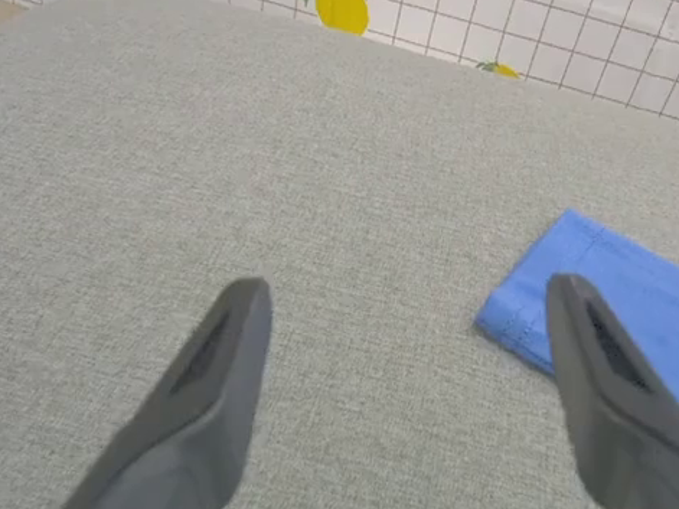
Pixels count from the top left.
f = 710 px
From the viewpoint of this photo, point (348, 502) is 8in away.
The distance between the lens and point (463, 162) is 14in.
The depth of point (117, 110) is 14in.
